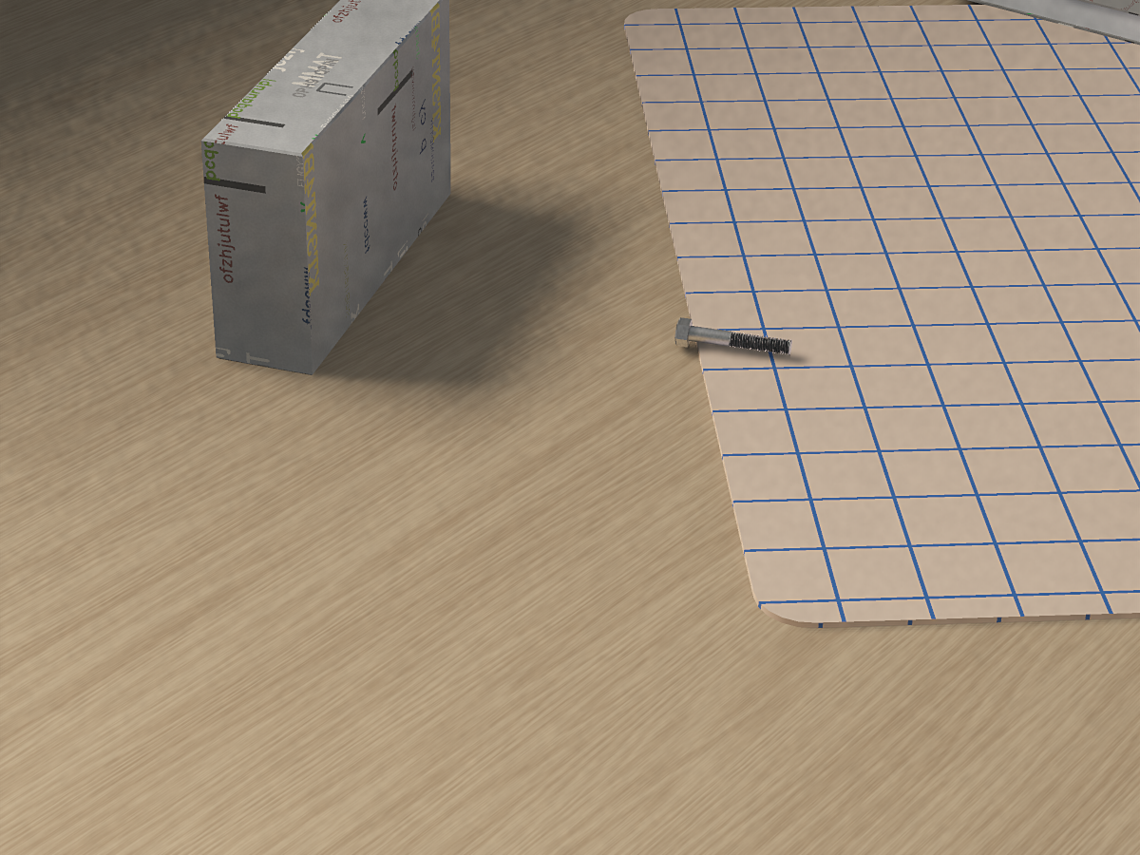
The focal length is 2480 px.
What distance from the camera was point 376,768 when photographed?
2.396 ft

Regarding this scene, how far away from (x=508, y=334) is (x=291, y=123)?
0.395 ft

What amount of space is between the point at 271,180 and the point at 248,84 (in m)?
0.266

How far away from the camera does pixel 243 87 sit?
112.5 cm

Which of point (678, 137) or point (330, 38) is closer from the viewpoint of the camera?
point (330, 38)

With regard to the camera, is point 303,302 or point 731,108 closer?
point 303,302

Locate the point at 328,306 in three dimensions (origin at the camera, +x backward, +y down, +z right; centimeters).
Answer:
(-91.8, -4.5, -9.0)

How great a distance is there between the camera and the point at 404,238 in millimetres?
990

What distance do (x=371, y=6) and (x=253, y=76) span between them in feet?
0.565

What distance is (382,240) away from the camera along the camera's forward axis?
965mm

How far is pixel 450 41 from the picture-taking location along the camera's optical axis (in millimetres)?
1173

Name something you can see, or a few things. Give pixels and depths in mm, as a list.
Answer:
- bolt (728, 338): 928 mm

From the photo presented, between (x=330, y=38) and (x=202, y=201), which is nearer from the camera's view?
(x=330, y=38)

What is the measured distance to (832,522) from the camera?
2.749ft

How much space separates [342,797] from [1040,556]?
25.4 centimetres

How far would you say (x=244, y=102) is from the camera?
901 millimetres

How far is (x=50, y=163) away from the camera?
3.471 ft

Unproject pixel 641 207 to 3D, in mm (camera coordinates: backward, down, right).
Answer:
(-1033, -92, 30)
